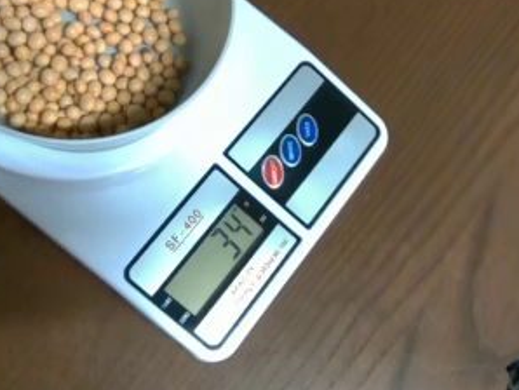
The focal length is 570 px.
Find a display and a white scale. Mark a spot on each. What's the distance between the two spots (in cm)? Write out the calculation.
Display: at (234, 234), depth ≈ 26.5 cm
White scale: at (190, 213), depth ≈ 26.1 cm
Difference in the image plane ≈ 2.2 cm
Depth difference = 26.5 - 26.1 = 0.4 cm
Distance = √(difference in the image plane² + depth difference²) = √(2.2² + 0.4²) = 2.2 cm
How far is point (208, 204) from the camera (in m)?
0.264
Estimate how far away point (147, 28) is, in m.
0.251
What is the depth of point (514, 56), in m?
0.340
